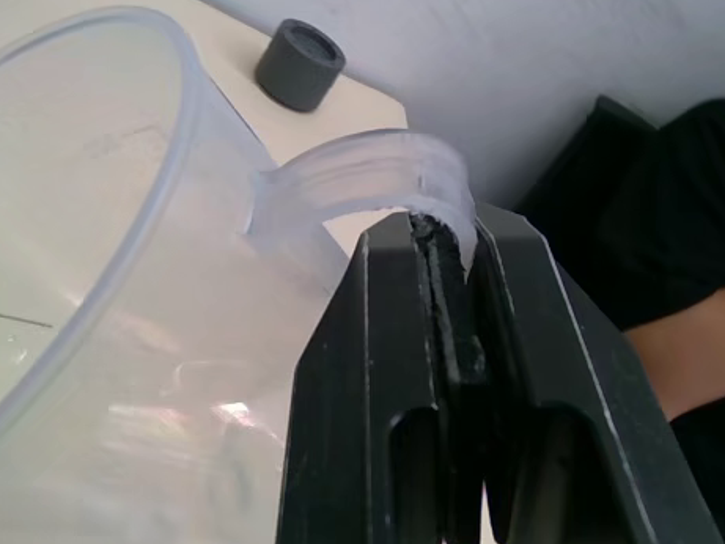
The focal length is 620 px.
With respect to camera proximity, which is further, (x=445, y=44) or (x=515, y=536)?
(x=445, y=44)

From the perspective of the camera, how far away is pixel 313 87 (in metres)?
0.509

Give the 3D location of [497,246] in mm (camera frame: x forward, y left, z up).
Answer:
(72, -16, 3)

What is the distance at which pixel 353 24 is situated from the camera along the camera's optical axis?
0.592 m

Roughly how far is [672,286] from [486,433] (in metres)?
0.565

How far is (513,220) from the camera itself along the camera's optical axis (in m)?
0.078

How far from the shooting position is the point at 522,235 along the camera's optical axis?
74 mm

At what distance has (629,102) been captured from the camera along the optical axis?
735mm

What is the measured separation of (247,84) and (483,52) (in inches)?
11.16

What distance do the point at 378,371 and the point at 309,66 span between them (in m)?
0.468

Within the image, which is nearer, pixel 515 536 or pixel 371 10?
pixel 515 536

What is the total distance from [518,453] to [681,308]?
56.5 cm

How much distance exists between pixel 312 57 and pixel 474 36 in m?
0.227

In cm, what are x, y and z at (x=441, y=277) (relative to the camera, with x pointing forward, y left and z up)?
(7.2, -0.9, -0.1)

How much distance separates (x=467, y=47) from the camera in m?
0.645

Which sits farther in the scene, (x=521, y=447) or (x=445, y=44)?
(x=445, y=44)

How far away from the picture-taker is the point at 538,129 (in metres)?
0.746

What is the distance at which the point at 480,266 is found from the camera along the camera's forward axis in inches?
2.81

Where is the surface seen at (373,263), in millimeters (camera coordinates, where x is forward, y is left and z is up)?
(71, -1, 1)

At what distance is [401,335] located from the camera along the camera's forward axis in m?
0.063
